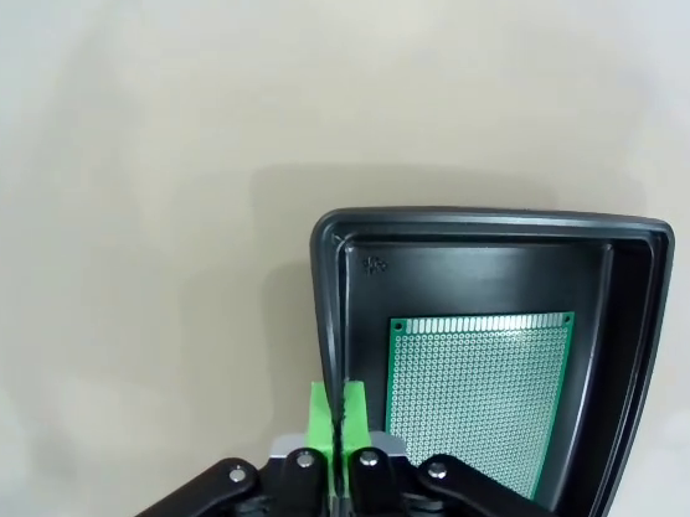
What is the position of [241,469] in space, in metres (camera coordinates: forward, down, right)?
(0.095, 0.050, -0.024)

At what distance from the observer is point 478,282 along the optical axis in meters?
0.152

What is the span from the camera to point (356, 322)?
0.151m

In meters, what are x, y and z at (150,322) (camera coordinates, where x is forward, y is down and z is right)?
(0.157, 0.024, -0.074)

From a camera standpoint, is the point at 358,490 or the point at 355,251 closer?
the point at 358,490

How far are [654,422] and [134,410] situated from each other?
0.855 feet

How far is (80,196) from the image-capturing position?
14.5 centimetres

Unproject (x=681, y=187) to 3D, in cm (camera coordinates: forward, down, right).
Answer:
(16.6, -3.5, 15.9)

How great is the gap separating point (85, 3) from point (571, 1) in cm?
19.4

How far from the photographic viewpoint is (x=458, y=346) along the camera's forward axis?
15.6 centimetres

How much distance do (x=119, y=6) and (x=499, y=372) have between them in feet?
0.670

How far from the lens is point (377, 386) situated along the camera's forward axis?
0.510 ft

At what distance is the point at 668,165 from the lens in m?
0.164

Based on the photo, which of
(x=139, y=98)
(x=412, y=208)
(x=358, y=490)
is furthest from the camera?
(x=139, y=98)

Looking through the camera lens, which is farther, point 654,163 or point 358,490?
point 654,163

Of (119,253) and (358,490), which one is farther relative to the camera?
(119,253)

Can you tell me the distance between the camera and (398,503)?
0.088m

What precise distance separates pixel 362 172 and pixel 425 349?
66mm

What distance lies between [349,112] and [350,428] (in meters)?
0.103

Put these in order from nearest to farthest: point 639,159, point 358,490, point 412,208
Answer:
1. point 358,490
2. point 412,208
3. point 639,159

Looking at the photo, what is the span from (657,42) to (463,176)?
12.3 cm

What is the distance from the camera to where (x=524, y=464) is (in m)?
0.180

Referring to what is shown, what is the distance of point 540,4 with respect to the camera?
0.146m
